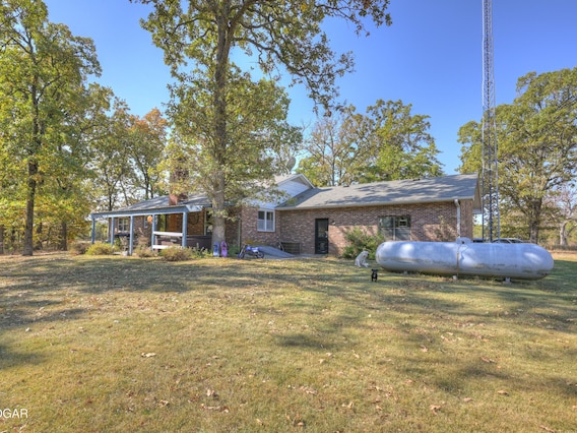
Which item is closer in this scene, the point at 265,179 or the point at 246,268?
the point at 246,268

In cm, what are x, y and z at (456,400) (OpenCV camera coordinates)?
(151, 166, 293)

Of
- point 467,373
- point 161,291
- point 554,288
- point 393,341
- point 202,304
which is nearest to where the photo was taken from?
point 467,373

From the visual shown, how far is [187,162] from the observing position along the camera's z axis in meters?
15.1

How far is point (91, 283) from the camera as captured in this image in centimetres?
826

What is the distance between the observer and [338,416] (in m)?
2.66

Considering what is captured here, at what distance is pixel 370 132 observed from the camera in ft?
107

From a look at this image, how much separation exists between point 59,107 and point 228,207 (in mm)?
11576

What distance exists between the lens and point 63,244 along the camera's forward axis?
27109mm

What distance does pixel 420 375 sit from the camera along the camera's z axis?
11.2 feet

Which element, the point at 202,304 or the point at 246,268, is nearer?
the point at 202,304

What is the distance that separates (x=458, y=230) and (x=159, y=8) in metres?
15.8

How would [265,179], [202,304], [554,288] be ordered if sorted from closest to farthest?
[202,304]
[554,288]
[265,179]

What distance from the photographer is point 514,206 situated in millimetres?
30469

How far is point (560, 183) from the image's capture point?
27636 millimetres

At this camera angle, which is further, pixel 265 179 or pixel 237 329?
pixel 265 179

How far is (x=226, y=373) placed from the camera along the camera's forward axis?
3.31 m

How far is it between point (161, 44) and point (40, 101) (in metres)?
8.43

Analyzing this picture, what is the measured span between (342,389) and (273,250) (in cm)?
1405

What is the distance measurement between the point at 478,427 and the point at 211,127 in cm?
1398

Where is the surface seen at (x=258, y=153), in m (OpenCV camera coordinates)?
(-1.41, -2.91, 14.85)

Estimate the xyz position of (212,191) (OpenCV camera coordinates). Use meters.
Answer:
(-3.61, -1.18, 15.08)

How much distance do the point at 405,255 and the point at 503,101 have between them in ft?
96.1
